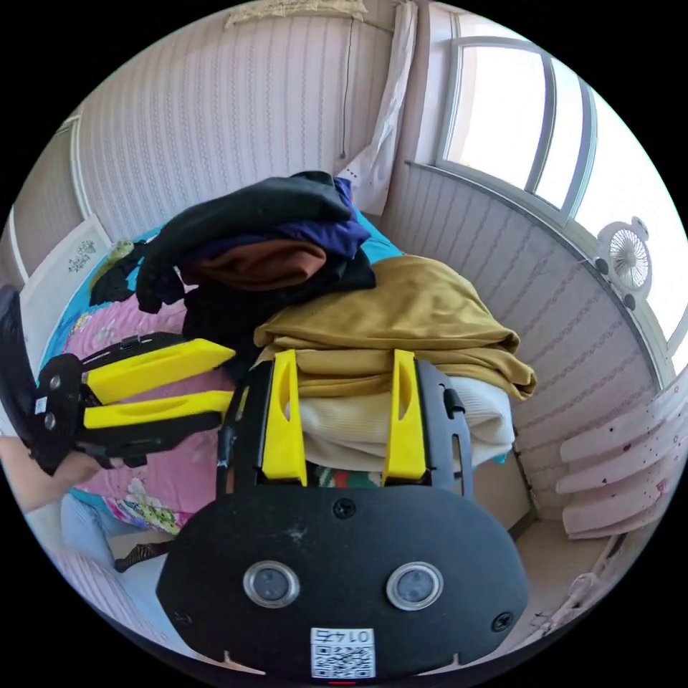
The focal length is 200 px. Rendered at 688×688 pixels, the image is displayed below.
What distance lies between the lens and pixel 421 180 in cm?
116.9

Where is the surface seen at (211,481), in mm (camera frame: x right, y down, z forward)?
(-323, 314, 365)

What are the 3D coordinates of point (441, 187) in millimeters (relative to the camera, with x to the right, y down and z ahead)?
(671, -1138, 1027)

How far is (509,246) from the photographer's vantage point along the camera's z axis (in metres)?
0.755

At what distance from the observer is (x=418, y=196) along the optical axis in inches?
49.85

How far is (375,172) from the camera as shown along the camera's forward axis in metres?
1.348

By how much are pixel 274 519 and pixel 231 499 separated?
15 mm

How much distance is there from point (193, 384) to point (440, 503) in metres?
0.650

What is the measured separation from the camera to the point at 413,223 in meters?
1.450

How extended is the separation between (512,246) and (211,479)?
1.509 meters

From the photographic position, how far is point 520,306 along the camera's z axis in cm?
80.1

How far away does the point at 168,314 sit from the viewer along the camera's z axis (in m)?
0.619

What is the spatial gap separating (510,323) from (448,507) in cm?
124.1

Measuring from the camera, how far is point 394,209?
5.268 feet

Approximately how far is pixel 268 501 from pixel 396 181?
2151mm

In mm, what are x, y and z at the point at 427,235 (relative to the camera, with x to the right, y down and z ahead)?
(644, -908, 1350)

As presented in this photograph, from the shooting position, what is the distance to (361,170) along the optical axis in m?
1.323
